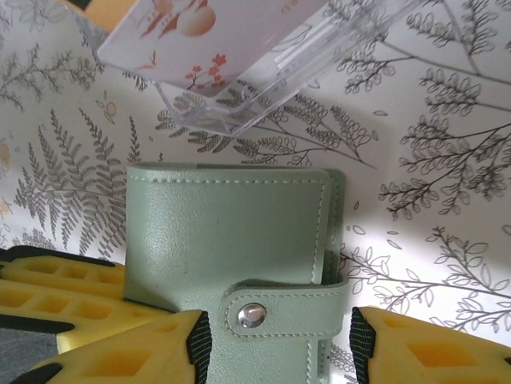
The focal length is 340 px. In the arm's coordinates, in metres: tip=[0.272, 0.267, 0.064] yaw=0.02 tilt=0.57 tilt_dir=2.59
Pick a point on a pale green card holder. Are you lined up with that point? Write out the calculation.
Pale green card holder: pixel (224, 233)
Going straight down, the gripper lands at: (320, 284)
Gap right in the picture ≈ -0.027 m
Gap up in the picture ≈ 0.021 m
Picture right, in the arm's axes = (cos(yaw), sin(yaw)) = (cos(0.02), sin(0.02)) = (1.000, 0.020)
Picture up, in the arm's axes = (-sin(yaw), cos(yaw)) = (-0.020, 1.000)
Move = gap right · picture right + gap up · picture up = -0.027 · (1.000, 0.020) + 0.021 · (-0.020, 1.000) = (-0.027, 0.020) m
New position = tip + move = (0.272, 0.267) + (-0.027, 0.020) = (0.245, 0.287) m
Length of the move = √((-0.027)² + 0.020²) = 0.034 m
Lined up (within 0.02 m)? 0.034 ≥ 0.02, so no
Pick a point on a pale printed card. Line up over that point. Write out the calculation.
Pale printed card: pixel (214, 29)
Going straight down, the gripper lands at: (320, 284)
Gap right in the picture ≈ -0.033 m
Gap up in the picture ≈ 0.089 m
Picture right, in the arm's axes = (cos(yaw), sin(yaw)) = (cos(0.02), sin(0.02)) = (1.000, 0.020)
Picture up, in the arm's axes = (-sin(yaw), cos(yaw)) = (-0.020, 1.000)
Move = gap right · picture right + gap up · picture up = -0.033 · (1.000, 0.020) + 0.089 · (-0.020, 1.000) = (-0.035, 0.088) m
New position = tip + move = (0.272, 0.267) + (-0.035, 0.088) = (0.237, 0.355) m
Length of the move = √((-0.035)² + 0.088²) = 0.095 m
Lined up before moving (within 0.02 m)? 0.095 ≥ 0.02, so no
